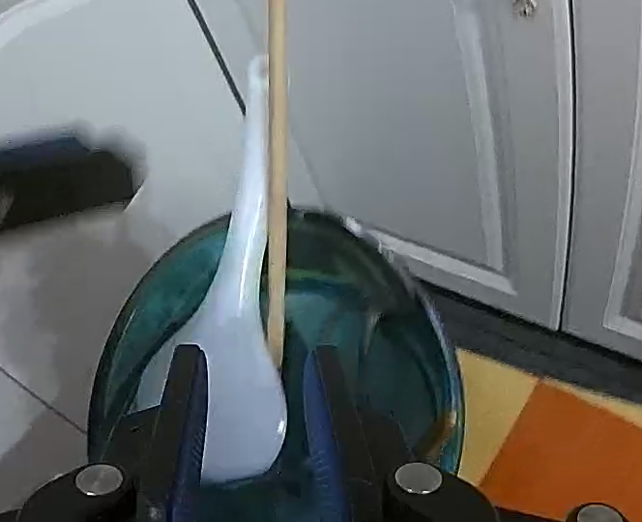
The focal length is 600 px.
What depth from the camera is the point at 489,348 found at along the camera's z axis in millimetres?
818

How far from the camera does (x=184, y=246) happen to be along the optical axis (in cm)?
19.6

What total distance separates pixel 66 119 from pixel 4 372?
1.008ft

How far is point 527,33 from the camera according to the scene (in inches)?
17.62

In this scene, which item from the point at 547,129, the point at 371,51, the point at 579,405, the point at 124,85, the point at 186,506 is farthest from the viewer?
the point at 124,85

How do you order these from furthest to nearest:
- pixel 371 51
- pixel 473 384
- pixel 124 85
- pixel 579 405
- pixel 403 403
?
1. pixel 124 85
2. pixel 371 51
3. pixel 473 384
4. pixel 579 405
5. pixel 403 403

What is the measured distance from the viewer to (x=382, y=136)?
0.681 metres

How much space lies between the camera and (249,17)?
63.7 cm

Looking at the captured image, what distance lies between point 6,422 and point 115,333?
57.8cm

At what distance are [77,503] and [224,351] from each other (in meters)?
0.111

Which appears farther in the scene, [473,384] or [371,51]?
[371,51]

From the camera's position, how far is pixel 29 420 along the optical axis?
2.219 feet

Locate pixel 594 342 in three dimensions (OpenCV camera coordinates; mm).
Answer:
(373, 115, 748)

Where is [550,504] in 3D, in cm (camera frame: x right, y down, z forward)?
(10.7, 11.1, 24.2)

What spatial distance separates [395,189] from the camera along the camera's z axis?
0.758 meters

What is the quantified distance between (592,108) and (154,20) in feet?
1.594

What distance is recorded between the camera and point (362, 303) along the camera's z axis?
189 mm

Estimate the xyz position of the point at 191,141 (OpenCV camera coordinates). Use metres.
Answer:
(-0.166, -0.155, 0.749)

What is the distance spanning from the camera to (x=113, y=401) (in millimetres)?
191

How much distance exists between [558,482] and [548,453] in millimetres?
15

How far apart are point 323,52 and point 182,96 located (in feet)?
0.653

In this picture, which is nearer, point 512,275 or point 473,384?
point 473,384
